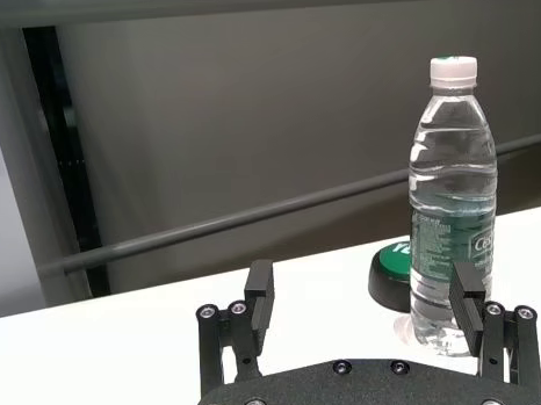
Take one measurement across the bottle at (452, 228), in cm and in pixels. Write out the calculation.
True size ≈ 22.2 cm
Edges: (452, 57), (452, 354)
Apparent size = 354 − 57 = 297 px
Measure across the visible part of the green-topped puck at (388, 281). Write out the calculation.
True size ≈ 6.3 cm
Edges: (388, 307), (390, 243)
Apparent size = √((390 − 388)² + (307 − 243)²) = 64 px
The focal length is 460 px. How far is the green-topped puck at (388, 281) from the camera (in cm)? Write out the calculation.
Depth = focal length × true size / apparent size = 460 × 6.3 / 64 = 45.3 cm
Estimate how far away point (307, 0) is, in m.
0.677
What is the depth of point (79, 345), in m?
0.392
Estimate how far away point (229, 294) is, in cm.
45.4
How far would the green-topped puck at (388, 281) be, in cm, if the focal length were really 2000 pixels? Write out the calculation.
Depth = focal length × true size / apparent size = 2000 × 6.3 / 64 = 196.9 cm
